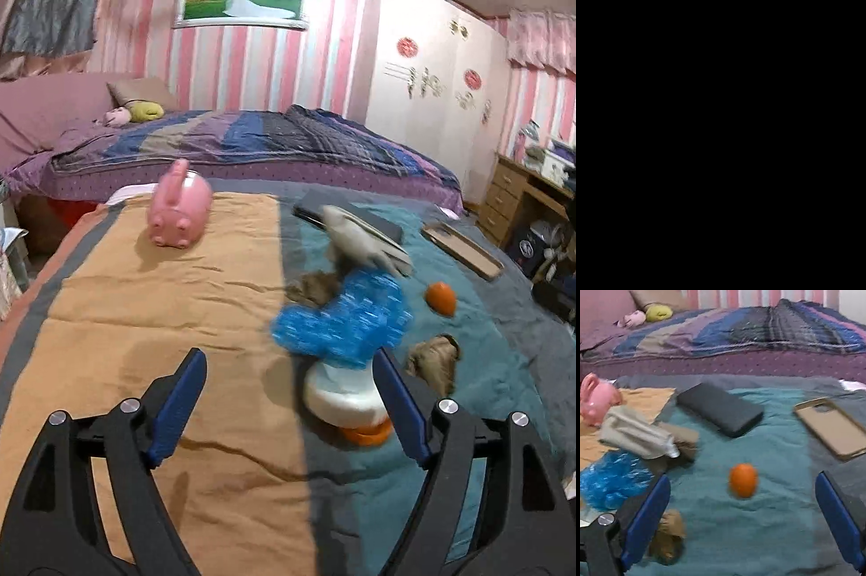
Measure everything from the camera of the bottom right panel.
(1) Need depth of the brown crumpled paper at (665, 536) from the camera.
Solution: around 167 mm
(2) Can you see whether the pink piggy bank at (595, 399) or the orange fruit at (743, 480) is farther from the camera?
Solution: the pink piggy bank
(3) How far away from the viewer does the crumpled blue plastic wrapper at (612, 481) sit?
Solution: around 183 mm
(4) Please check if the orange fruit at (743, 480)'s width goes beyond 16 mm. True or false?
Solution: true
